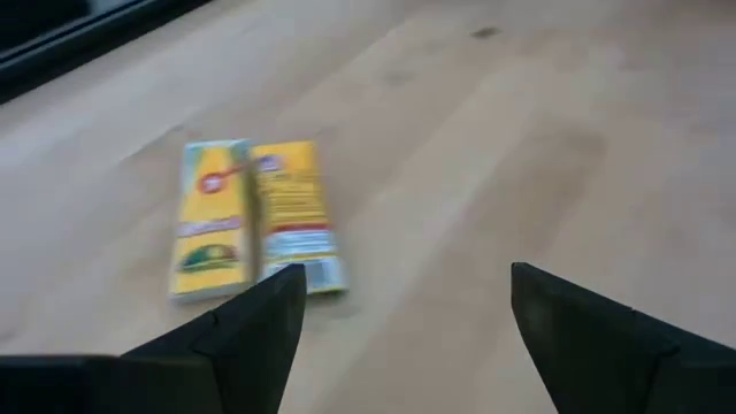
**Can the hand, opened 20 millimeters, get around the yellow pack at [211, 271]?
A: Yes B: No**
B

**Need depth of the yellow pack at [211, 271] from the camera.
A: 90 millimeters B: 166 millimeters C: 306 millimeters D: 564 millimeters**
B

